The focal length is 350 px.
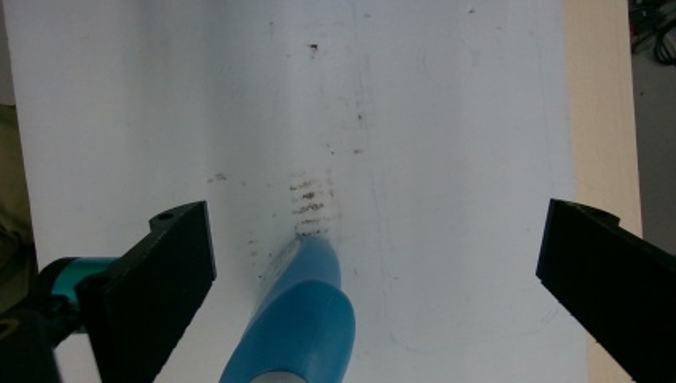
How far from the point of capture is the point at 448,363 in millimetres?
338

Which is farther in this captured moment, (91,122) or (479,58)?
(479,58)

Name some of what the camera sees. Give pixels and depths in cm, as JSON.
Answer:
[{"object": "bottle", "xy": [298, 327], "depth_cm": 15.7}]

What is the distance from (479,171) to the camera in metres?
0.334

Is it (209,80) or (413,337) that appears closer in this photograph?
(209,80)

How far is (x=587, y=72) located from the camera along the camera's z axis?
1.175 ft

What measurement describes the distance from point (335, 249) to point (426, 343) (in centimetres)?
12.9

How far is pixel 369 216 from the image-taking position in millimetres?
326

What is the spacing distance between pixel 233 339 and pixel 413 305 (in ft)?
0.562

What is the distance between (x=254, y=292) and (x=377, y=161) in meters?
0.166

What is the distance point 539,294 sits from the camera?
1.130 feet

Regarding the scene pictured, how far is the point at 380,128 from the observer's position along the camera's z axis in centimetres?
32.4

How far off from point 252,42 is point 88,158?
0.177m

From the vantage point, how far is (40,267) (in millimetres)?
298

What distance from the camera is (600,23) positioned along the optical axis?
35.7cm

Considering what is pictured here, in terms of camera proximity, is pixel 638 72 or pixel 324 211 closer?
pixel 324 211

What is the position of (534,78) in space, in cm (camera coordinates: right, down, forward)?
(19.3, -11.0, 33.7)

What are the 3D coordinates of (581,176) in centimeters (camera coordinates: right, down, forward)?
(25.7, -1.6, 36.2)
